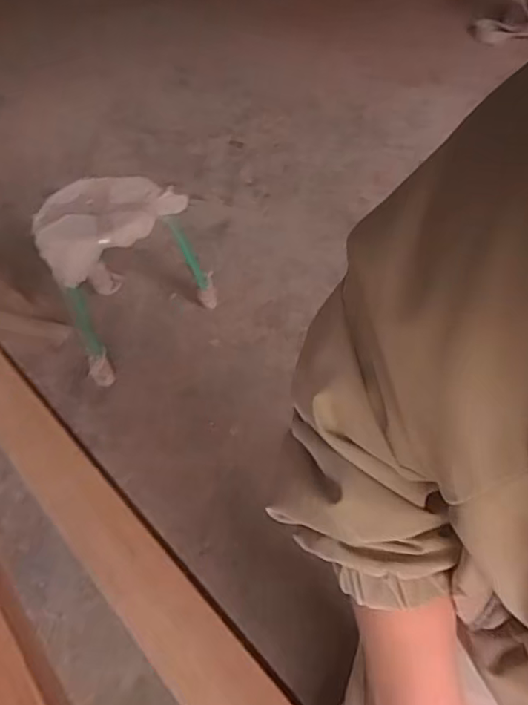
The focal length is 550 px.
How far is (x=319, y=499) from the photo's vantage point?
0.30m

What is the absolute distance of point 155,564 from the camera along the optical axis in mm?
623

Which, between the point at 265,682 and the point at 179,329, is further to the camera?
the point at 179,329

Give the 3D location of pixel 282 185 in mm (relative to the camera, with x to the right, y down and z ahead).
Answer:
(81, -693, 2150)

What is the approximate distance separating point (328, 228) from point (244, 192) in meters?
0.43

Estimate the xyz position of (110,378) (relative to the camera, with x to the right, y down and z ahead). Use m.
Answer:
(-0.414, 0.044, 1.609)

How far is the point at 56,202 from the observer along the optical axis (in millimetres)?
1444

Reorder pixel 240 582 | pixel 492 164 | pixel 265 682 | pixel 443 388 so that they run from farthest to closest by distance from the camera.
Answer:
1. pixel 240 582
2. pixel 265 682
3. pixel 443 388
4. pixel 492 164

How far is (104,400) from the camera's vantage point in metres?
1.58

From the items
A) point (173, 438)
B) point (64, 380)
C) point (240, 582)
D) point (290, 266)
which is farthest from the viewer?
point (290, 266)

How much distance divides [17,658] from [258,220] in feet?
5.40

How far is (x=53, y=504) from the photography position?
68.4cm

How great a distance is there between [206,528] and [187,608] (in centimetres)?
75.1

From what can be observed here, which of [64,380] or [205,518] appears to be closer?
[205,518]

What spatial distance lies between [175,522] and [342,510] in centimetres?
109.3

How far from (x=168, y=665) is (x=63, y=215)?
1.15 m

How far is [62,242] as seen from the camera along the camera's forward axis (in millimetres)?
1381

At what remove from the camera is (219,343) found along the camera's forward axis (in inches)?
66.63

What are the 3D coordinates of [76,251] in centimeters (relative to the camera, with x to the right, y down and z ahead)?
(-43.8, -25.7, 134.0)

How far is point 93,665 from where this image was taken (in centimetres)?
120.9

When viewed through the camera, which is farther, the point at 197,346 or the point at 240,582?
the point at 197,346

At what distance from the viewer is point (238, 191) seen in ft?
7.13

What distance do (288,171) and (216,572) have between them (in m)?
1.65
